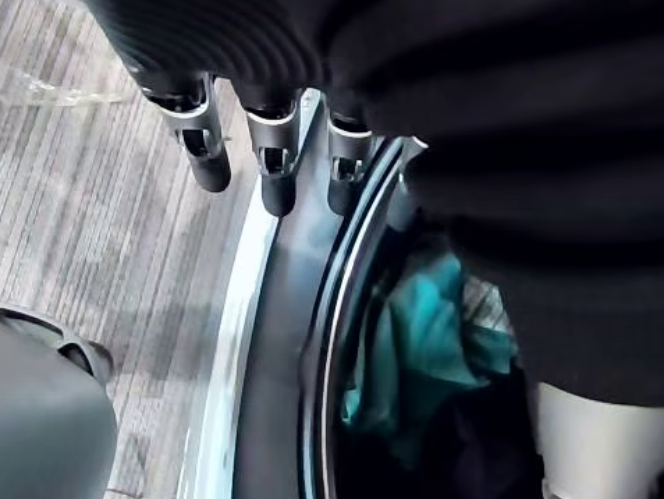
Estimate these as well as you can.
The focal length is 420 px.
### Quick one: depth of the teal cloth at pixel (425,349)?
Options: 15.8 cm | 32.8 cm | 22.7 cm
32.8 cm

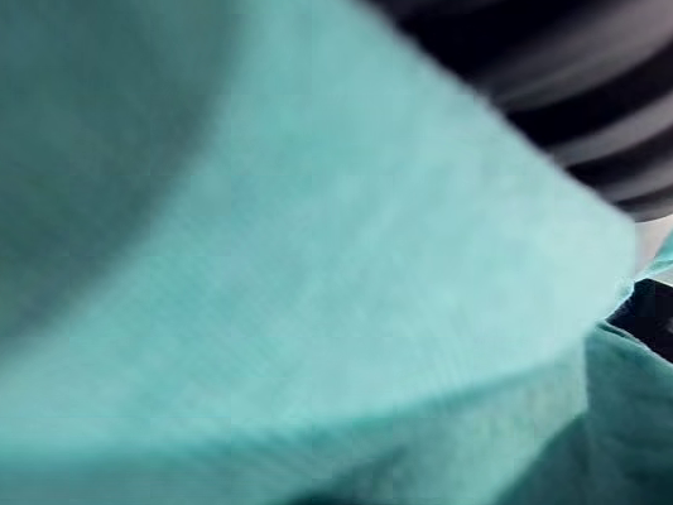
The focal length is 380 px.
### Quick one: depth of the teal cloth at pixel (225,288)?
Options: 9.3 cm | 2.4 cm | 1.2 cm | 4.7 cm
4.7 cm

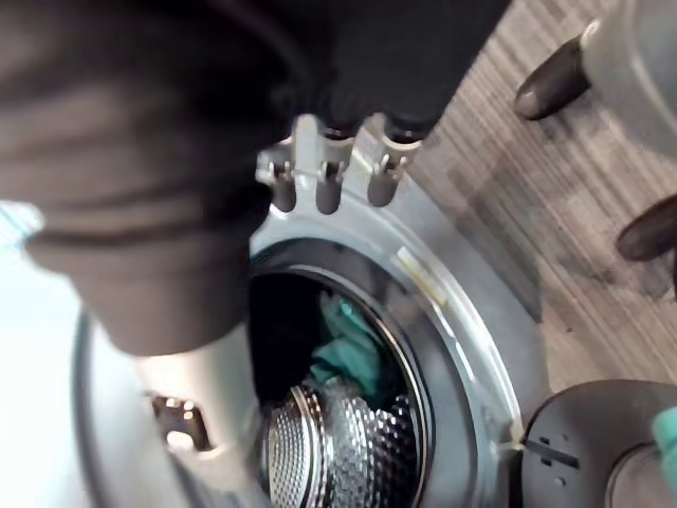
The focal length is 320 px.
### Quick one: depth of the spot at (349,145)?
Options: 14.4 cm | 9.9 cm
14.4 cm

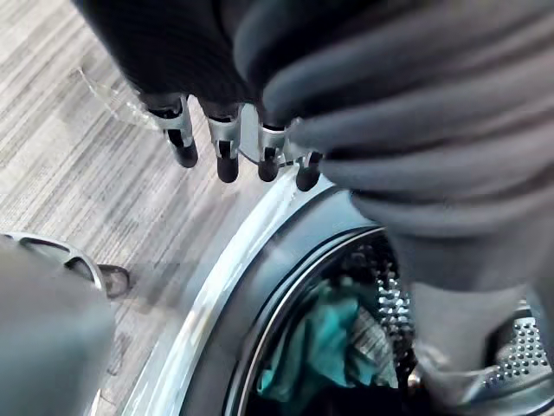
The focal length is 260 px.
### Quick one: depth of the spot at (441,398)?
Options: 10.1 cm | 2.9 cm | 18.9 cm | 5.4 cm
10.1 cm

